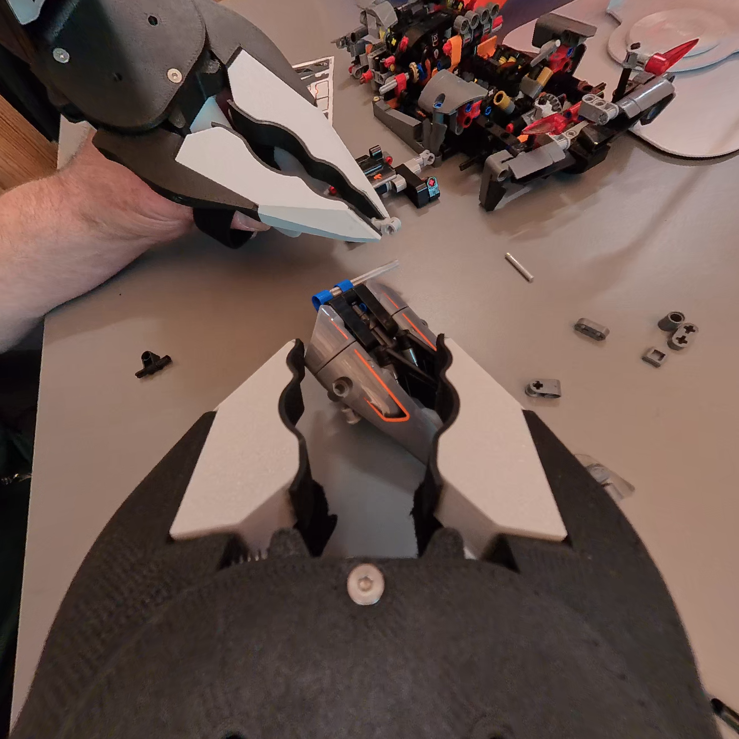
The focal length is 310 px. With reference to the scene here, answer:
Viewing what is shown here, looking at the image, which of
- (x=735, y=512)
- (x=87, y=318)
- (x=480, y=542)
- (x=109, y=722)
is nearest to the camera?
(x=109, y=722)

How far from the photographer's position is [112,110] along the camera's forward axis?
0.13 meters

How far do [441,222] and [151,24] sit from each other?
17.5 cm

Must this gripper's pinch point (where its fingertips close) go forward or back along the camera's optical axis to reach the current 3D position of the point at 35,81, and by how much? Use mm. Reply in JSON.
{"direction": "forward", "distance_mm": 471}

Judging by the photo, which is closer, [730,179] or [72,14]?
[72,14]

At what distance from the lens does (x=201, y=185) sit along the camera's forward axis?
0.476ft

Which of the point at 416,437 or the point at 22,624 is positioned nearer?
the point at 416,437

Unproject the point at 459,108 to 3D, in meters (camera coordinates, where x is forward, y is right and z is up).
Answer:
(0.210, 0.061, 0.177)

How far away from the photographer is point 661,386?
0.15 metres

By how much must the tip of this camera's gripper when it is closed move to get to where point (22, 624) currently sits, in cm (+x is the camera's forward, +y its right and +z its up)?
(0.7, -17.9, -14.6)

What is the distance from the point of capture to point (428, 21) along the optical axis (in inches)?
9.78

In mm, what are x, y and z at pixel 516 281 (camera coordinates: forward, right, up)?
(189, 90, 54)

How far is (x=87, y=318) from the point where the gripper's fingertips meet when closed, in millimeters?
242

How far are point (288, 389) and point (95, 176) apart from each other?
0.648 ft

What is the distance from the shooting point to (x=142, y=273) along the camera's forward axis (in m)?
0.26

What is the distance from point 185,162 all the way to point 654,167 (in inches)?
11.04

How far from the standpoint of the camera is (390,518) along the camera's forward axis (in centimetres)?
14.9

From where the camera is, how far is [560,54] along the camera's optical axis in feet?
0.69

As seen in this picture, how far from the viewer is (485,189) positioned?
20.6 cm

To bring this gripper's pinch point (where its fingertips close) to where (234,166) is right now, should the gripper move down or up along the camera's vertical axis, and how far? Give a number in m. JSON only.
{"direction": "up", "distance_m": 0.082}

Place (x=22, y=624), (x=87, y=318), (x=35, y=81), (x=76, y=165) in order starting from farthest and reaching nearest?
1. (x=35, y=81)
2. (x=87, y=318)
3. (x=76, y=165)
4. (x=22, y=624)

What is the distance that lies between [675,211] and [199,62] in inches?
10.64

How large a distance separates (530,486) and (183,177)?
18.4 cm

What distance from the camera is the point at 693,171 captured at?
19.6 cm

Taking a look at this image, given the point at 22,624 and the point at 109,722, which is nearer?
the point at 109,722

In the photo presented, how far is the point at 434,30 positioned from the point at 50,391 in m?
0.40

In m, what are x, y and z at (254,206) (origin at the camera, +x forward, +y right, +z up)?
(0.151, -0.056, 0.079)
